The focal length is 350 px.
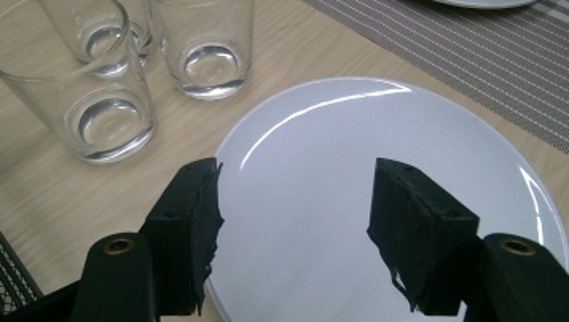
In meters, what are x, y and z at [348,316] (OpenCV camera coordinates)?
(0.033, 0.082, 0.181)

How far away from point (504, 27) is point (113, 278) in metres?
0.386

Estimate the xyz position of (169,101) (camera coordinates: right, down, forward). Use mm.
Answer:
(-89, -46, 263)

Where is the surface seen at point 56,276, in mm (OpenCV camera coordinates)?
(-131, 67, 189)

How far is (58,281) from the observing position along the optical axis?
0.617ft

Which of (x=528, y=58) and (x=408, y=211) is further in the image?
(x=528, y=58)

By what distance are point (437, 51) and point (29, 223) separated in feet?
1.105

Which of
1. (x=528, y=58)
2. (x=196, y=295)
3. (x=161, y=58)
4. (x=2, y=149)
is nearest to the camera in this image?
(x=196, y=295)

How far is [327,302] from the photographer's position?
0.185 metres

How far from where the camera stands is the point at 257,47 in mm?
300

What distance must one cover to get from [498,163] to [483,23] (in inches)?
6.90

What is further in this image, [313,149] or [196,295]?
[313,149]

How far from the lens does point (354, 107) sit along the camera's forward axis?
0.251 meters

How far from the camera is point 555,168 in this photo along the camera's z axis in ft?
0.820

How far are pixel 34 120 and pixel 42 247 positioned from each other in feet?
0.343

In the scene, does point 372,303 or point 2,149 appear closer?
point 372,303

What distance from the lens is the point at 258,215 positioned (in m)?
0.206

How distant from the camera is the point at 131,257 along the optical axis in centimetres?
6.5

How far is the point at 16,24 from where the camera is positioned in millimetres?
185

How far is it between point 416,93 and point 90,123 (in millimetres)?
214

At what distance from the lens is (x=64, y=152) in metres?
0.233

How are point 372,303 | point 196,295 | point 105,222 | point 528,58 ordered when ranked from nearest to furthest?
point 196,295
point 372,303
point 105,222
point 528,58

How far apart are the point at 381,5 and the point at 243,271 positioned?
0.286 m
